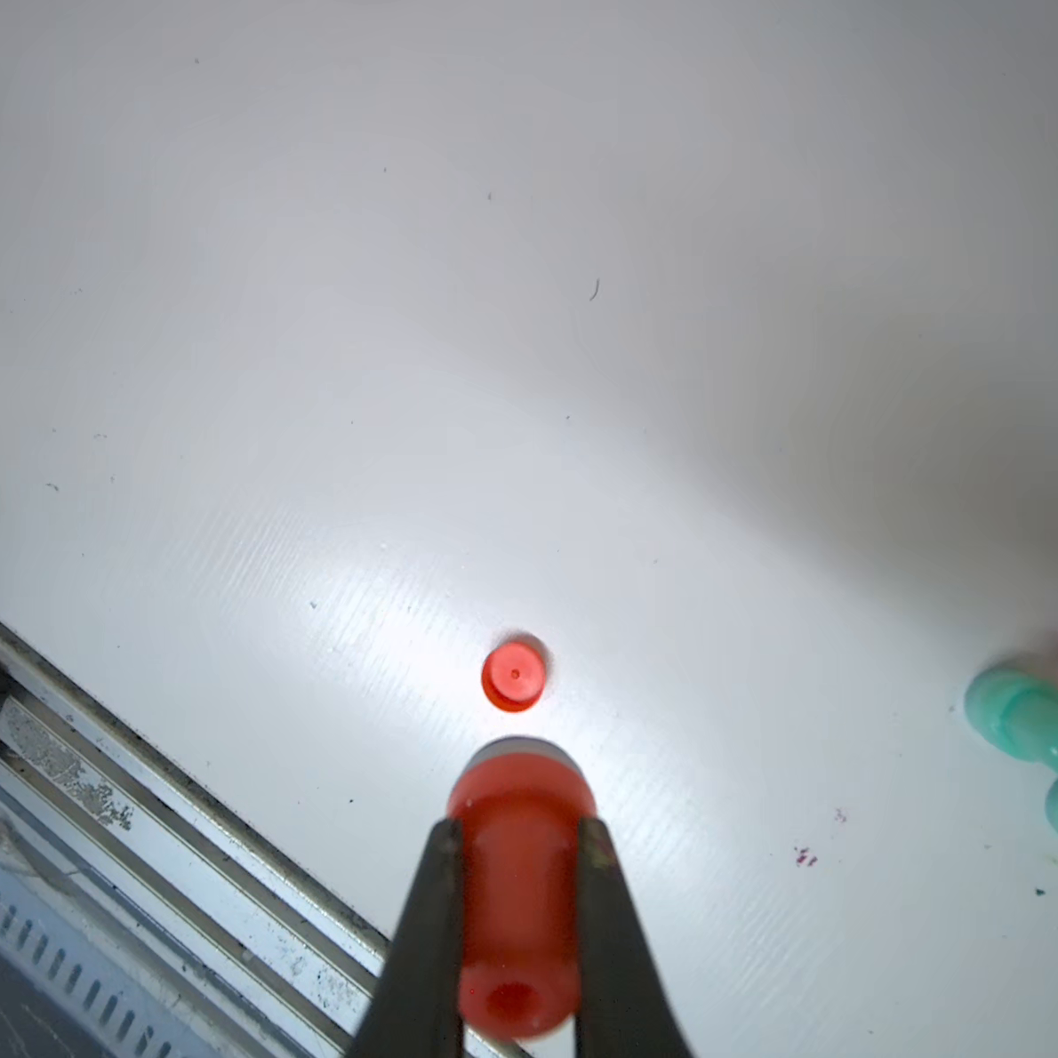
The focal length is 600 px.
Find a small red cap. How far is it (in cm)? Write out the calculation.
Pixel: (513, 676)
Opposite edges: (490, 700), (539, 651)
Span in pixels = sqrt((539 - 490)^2 + (700 - 651)^2) = 69 px
Actual span: about 2.7 cm
Distance from the camera = focal length * actual span / span in pixels = 600 * 2.7 / 69 = 23.5 cm
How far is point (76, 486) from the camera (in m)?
0.281
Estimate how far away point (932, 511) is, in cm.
21.7
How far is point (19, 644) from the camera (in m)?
0.295
